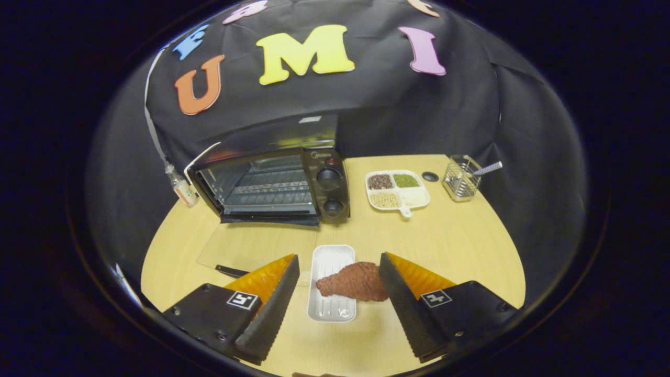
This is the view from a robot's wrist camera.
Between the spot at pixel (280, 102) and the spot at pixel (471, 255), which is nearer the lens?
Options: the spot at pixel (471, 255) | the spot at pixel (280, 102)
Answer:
the spot at pixel (471, 255)
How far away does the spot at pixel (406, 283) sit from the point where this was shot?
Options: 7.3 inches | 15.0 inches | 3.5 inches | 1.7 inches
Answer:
3.5 inches
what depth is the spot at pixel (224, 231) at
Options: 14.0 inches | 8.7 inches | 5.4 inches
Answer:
14.0 inches
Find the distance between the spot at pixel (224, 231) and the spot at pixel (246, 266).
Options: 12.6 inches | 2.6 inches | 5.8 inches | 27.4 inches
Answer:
5.8 inches
